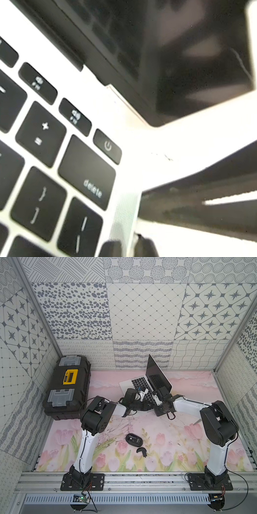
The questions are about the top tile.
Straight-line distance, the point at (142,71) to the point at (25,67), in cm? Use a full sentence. Going straight from the point at (142,71) to the point at (25,67) covers 5.2 cm.
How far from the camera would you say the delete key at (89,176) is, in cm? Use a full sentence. Measured from the camera, the delete key at (89,176) is 12.5 cm away.
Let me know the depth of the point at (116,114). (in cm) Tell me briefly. The point at (116,114) sits 14.5 cm from the camera.
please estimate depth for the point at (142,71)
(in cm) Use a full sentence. From the viewpoint of this photo, the point at (142,71) is 14.3 cm away.
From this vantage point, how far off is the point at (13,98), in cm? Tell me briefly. The point at (13,98) is at a depth of 10.7 cm.
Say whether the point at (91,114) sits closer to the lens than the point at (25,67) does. no
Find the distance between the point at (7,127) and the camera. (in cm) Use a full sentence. From the viewpoint of this photo, the point at (7,127) is 10.3 cm away.
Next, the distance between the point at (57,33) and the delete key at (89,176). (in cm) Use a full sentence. A straight line from the point at (57,33) to the delete key at (89,176) would be 5.4 cm long.
